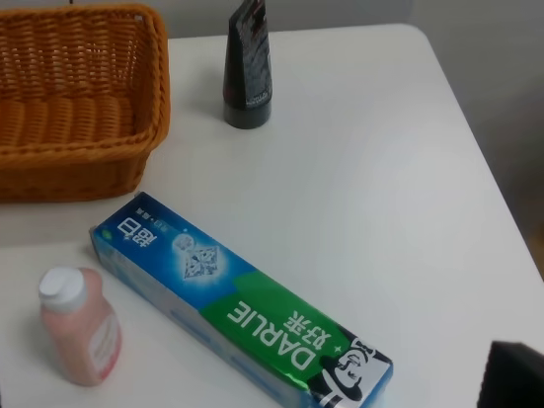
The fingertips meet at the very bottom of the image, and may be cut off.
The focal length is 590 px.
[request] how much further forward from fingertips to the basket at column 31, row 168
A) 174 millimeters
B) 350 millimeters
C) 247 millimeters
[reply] B
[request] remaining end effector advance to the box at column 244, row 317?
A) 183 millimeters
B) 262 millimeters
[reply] B
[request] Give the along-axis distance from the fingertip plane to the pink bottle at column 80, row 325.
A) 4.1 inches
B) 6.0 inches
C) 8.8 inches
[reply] C
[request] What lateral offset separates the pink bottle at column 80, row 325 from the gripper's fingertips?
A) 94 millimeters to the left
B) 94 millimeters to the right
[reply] A
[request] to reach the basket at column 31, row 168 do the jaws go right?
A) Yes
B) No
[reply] B
